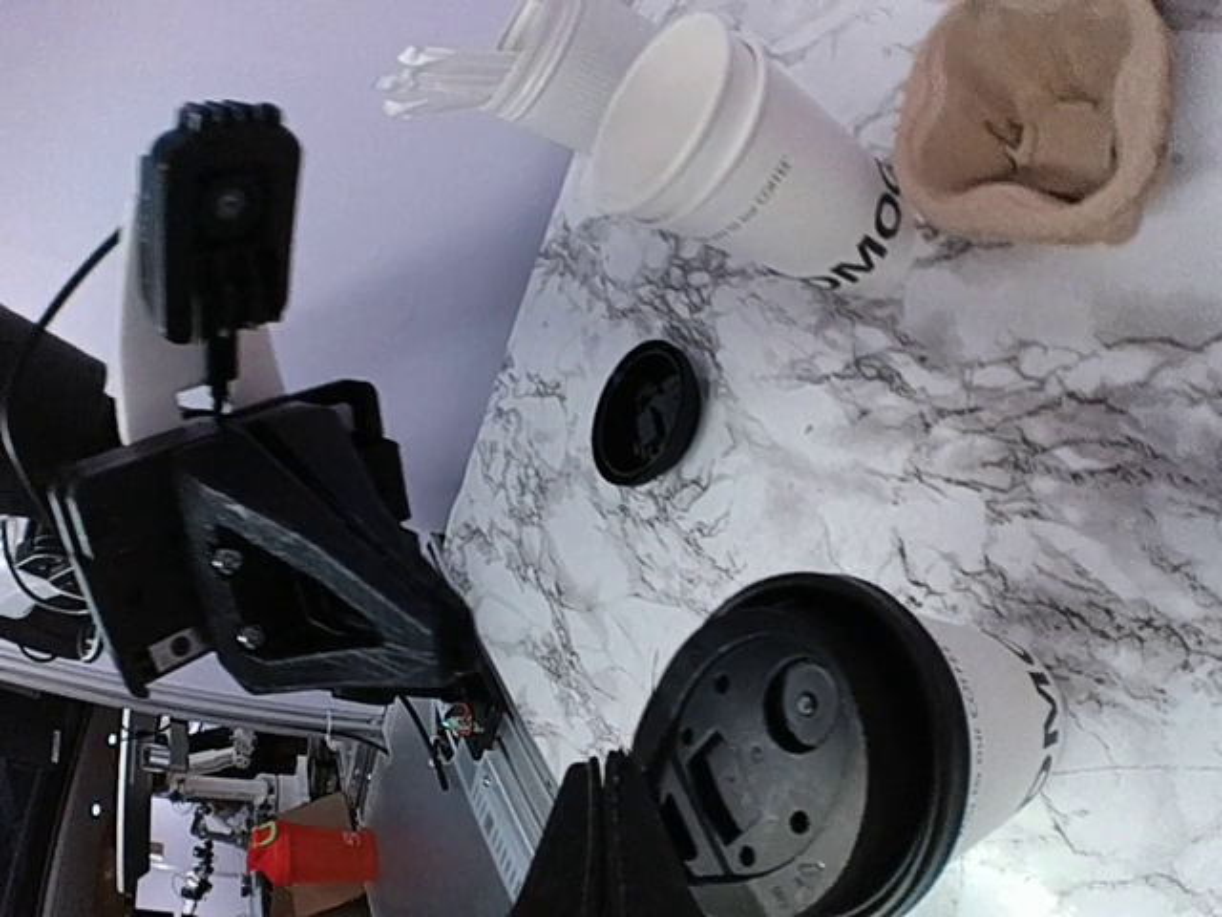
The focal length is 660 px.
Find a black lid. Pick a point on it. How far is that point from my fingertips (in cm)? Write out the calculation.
Where the fingertips would meet: pixel (602, 786), depth: about 9.4 cm
Black lid: pixel (646, 419), depth: about 40.4 cm
Forward = object depth - fingertip depth = 40.4 - 9.4 = 31.0 cm
Right of the fingertips: about 3.0 cm
Down from the fingertips: about -7.2 cm
Total distance = sqrt(forward^2 + right^2 + down^2) = sqrt(31.0^2 + 3.0^2 + (-7.2)^2) = 32.0 cm
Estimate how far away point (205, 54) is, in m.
0.512
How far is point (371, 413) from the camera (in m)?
0.193
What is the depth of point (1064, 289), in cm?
19.2
